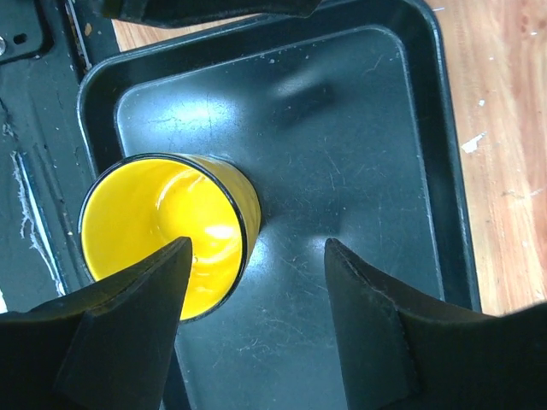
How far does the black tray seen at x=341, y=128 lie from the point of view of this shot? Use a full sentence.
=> From the lens, the black tray seen at x=341, y=128 is about 23.2 centimetres away.
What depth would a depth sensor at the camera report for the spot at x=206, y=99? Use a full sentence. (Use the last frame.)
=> Relative to the camera, the spot at x=206, y=99 sits at a depth of 23.8 centimetres.
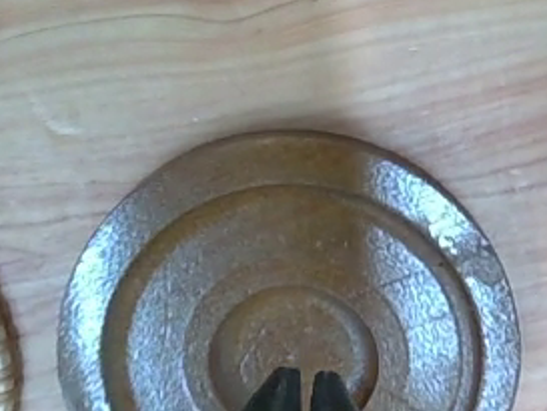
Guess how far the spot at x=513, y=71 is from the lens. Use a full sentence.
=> The distance between the lens and the spot at x=513, y=71 is 17.4 centimetres.
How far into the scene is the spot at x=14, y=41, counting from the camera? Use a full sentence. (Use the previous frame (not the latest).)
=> Looking through the camera, the spot at x=14, y=41 is about 23.9 centimetres away.
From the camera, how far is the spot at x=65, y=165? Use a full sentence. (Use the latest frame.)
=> The camera is separated from the spot at x=65, y=165 by 18.5 centimetres.
